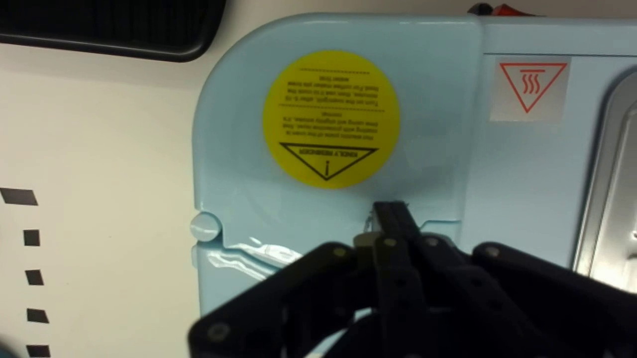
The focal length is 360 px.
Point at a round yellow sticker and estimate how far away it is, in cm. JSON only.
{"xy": [330, 111], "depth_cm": 17.1}
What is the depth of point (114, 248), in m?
0.411
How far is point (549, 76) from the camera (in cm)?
17.2
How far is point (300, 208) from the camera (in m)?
0.182
